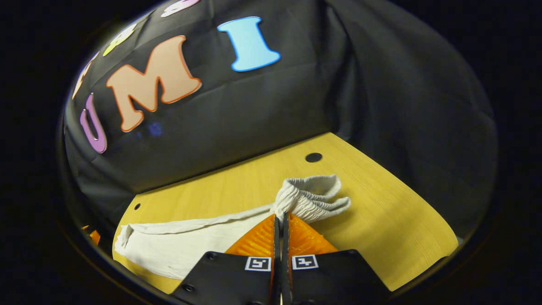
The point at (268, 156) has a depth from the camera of 56.2 cm.
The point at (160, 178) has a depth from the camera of 54.4 cm.
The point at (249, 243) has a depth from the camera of 8.3 cm.
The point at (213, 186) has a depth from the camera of 46.2 cm.
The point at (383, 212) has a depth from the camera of 20.1 cm.
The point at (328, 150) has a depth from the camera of 48.7 cm.
